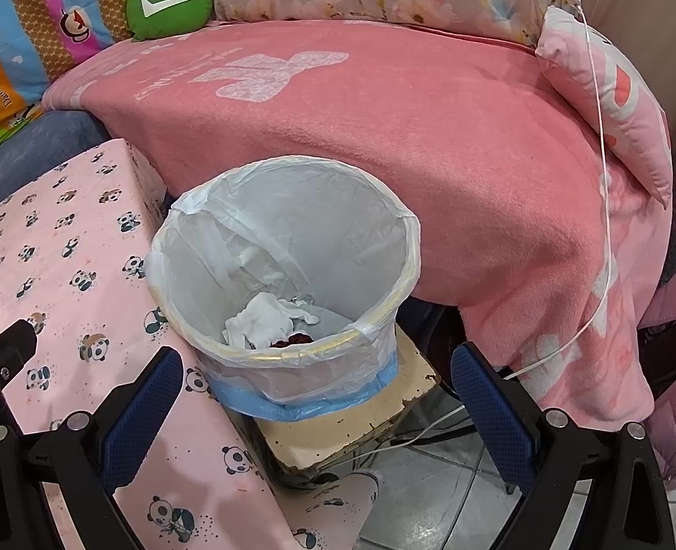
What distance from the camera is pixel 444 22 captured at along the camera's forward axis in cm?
67.7

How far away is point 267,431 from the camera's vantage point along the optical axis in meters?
0.41

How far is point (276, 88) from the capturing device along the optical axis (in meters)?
0.43

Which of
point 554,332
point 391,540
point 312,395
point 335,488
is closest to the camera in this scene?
point 312,395

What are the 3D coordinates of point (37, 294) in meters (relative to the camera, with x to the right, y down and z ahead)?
(-0.325, 0.026, 0.253)

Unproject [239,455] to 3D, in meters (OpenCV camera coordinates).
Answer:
(-0.063, 0.120, 0.190)

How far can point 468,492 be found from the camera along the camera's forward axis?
746 millimetres

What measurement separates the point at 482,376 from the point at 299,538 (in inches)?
6.60

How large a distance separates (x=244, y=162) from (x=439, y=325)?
1.382ft

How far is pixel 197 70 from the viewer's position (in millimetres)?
523

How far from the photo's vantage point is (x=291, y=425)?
422 millimetres

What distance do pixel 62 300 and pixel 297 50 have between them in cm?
61.6

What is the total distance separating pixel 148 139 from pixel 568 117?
0.76 meters

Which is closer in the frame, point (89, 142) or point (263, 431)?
point (263, 431)

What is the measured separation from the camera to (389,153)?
1.113 feet

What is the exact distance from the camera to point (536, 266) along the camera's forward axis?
1.037 ft

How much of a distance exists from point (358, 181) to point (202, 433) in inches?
10.99

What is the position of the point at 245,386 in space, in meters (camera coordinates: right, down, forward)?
(-0.074, 0.091, 0.254)

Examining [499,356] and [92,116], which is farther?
[92,116]

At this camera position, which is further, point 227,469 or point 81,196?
point 81,196

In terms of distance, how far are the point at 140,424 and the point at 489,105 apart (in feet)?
1.70

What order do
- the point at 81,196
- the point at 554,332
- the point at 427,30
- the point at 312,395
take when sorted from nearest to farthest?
the point at 312,395 → the point at 554,332 → the point at 81,196 → the point at 427,30

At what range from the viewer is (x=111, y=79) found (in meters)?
0.58
